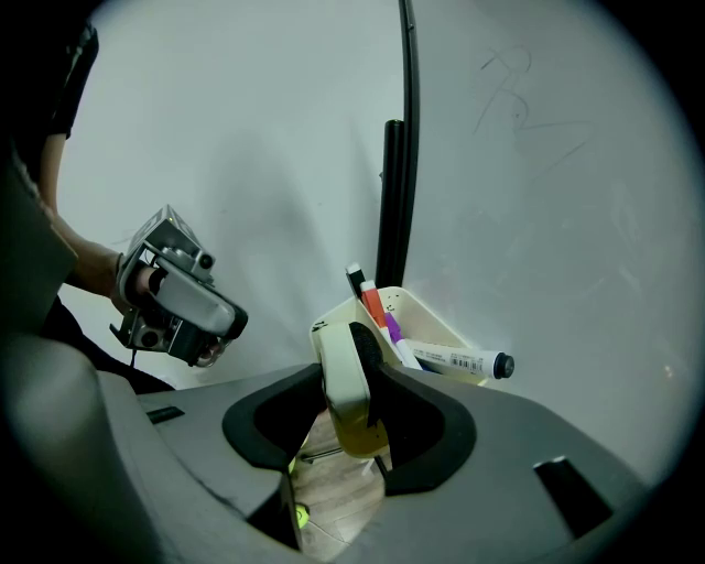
Q: how far between the marker tray located at 435,323 and the spot at pixel 402,369
Report lengths in m.
A: Around 0.058 m.
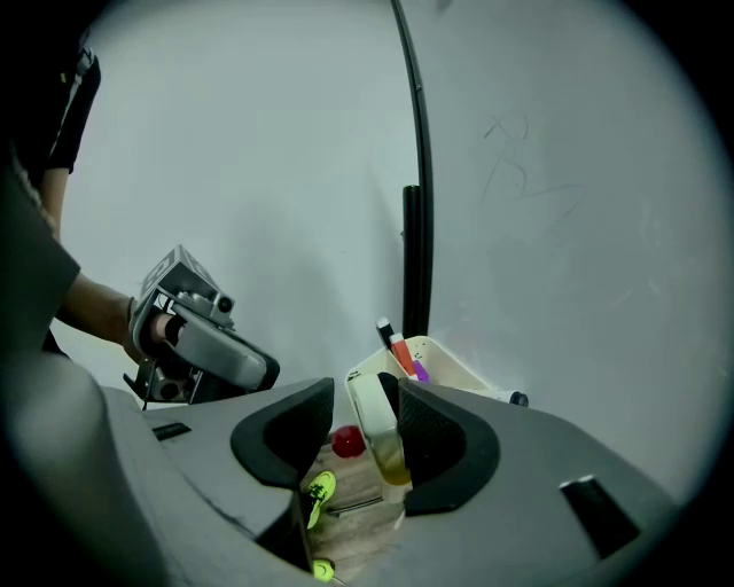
Q: how far between the spot at pixel 421,247 and the cream plastic tray located at 458,370
Report lengths in m.
A: Around 0.129 m.
